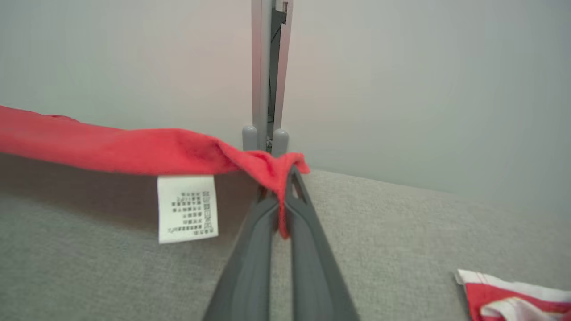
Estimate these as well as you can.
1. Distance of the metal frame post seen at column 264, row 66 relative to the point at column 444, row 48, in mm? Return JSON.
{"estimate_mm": 328}
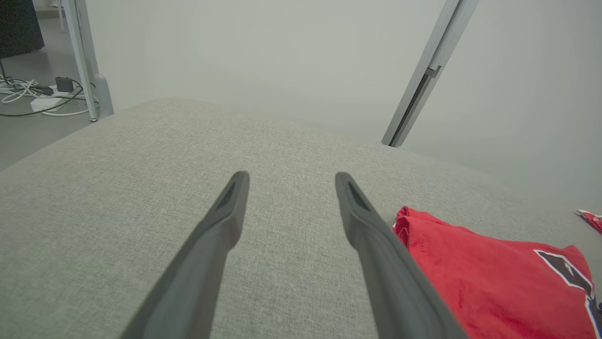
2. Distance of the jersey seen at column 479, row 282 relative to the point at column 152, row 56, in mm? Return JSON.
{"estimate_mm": 928}
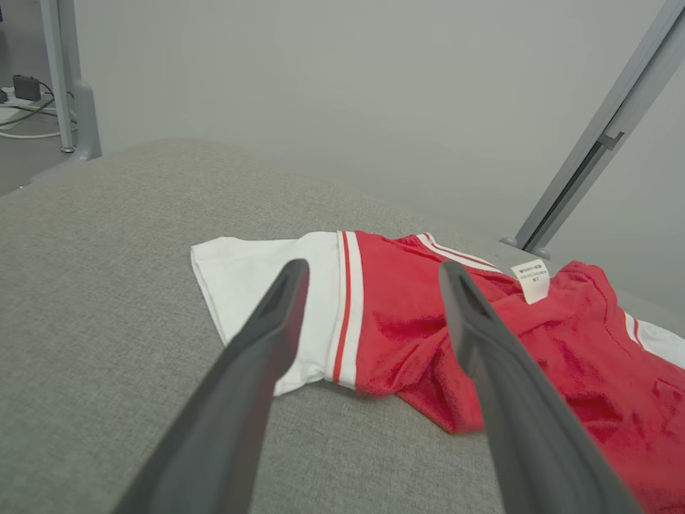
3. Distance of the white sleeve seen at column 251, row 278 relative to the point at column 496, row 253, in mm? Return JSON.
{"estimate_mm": 276}
